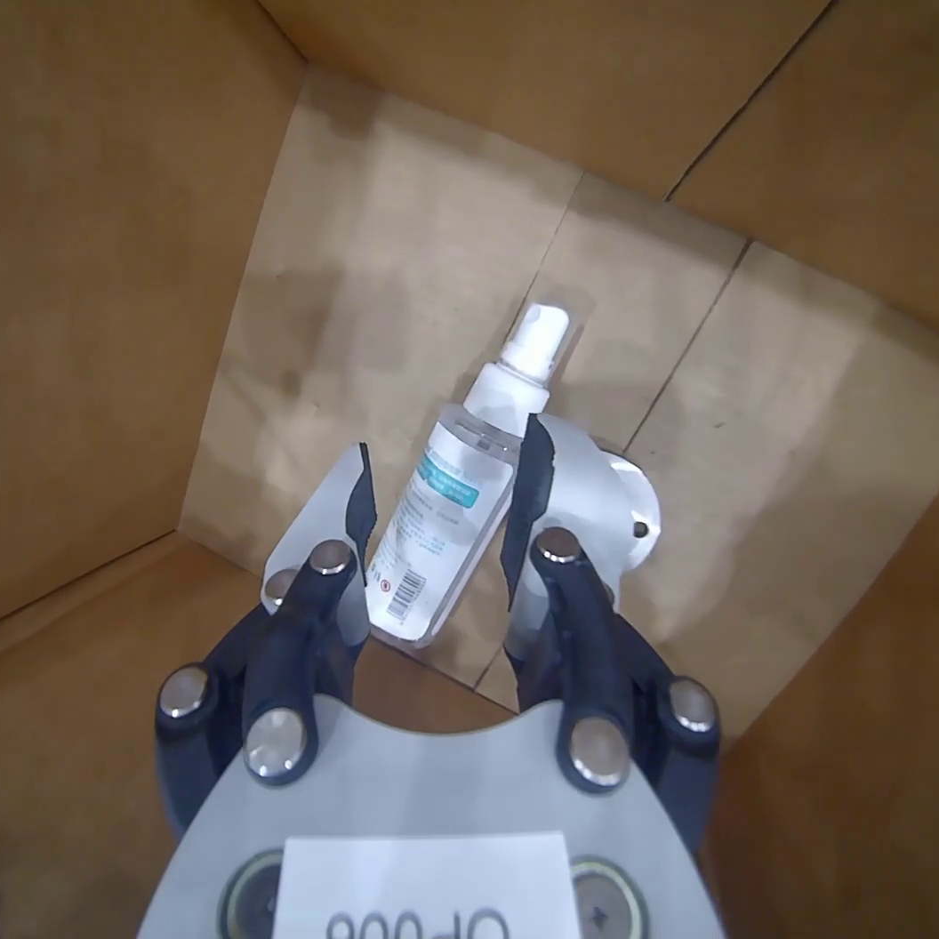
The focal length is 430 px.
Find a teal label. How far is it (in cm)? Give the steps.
Pixel: (449, 487)
Opposite edges: (418, 465), (475, 502)
Span in pixels = √((475 - 418)² + (502 - 465)²) = 68 px
True span ≈ 2.3 cm
Depth = focal length × true span / span in pixels = 430 × 2.3 / 68 = 14.5 cm
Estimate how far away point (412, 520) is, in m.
0.150
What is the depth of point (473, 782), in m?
0.054
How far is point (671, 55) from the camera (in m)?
0.080
